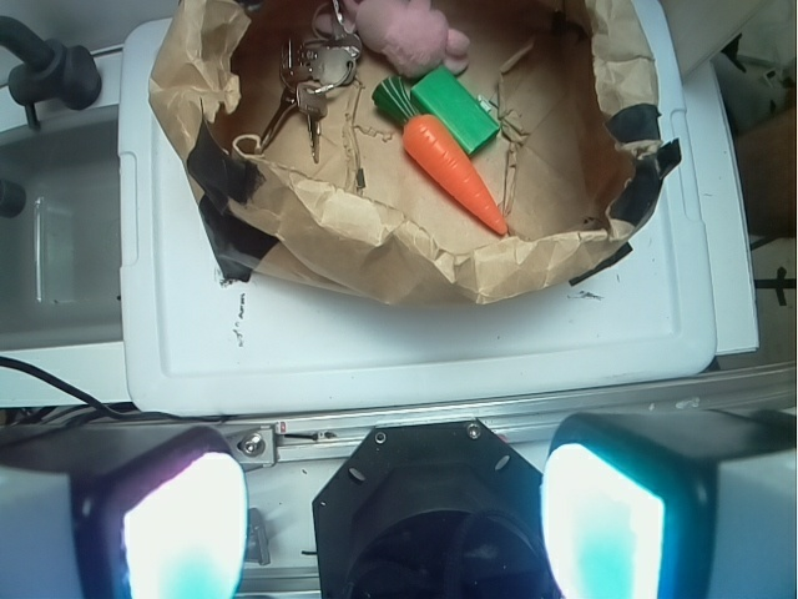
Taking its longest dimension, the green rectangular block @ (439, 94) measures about 6.4 cm.
